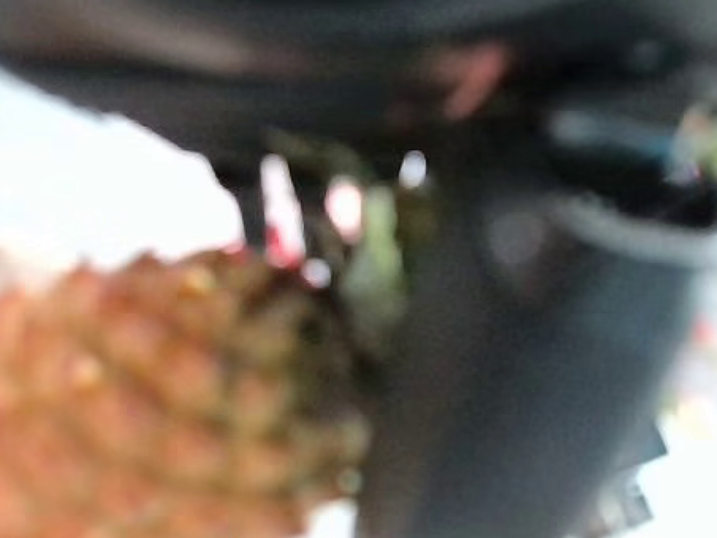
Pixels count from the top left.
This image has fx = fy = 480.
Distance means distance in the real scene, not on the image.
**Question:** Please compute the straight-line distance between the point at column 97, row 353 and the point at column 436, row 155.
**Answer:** 7.6 cm.

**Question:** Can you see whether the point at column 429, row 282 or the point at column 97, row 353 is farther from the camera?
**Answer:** The point at column 97, row 353.

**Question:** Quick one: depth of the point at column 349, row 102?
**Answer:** 6.2 cm.

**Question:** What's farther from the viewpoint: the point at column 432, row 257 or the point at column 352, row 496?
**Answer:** The point at column 352, row 496.

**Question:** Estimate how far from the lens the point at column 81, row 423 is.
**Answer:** 8.5 cm.

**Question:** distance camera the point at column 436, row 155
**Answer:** 7.5 cm.

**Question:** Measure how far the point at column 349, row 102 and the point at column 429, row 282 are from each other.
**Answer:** 2.6 cm.

